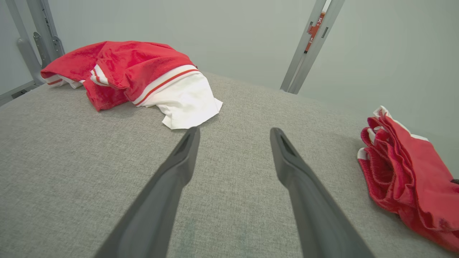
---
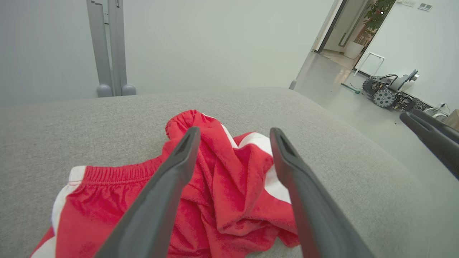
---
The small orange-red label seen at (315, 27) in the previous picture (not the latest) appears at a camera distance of 0.587 m.
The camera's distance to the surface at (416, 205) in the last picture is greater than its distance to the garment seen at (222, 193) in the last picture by 0.155 m.
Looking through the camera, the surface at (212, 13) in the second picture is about 0.587 m away.
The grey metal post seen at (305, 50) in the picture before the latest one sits 0.636 m from the camera.
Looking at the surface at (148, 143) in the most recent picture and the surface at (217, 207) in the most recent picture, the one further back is the surface at (148, 143) in the most recent picture.
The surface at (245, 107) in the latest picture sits 0.387 m from the camera.
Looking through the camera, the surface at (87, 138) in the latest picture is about 0.213 m away.
